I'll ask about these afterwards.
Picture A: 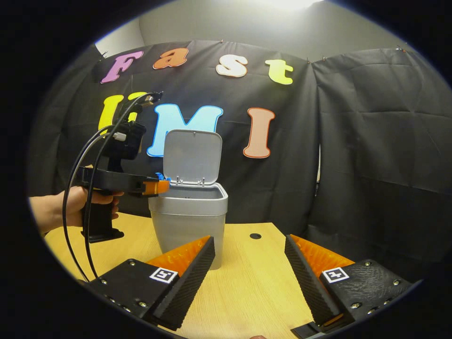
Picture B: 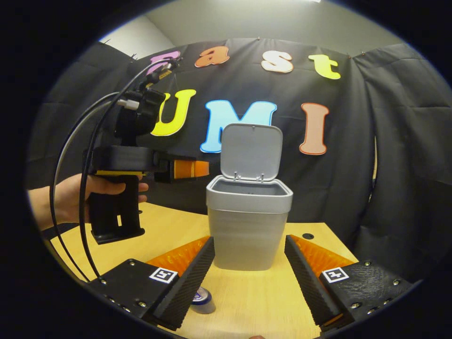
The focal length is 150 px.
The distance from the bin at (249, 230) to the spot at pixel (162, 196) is 67.7cm.
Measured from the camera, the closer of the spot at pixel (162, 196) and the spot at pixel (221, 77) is the spot at pixel (221, 77).
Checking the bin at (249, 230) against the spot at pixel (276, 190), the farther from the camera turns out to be the spot at pixel (276, 190).
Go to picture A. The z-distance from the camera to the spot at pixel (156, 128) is 67.0cm.
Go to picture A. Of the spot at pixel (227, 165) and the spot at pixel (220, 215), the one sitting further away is the spot at pixel (227, 165).
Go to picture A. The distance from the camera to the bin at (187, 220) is 31.9cm.
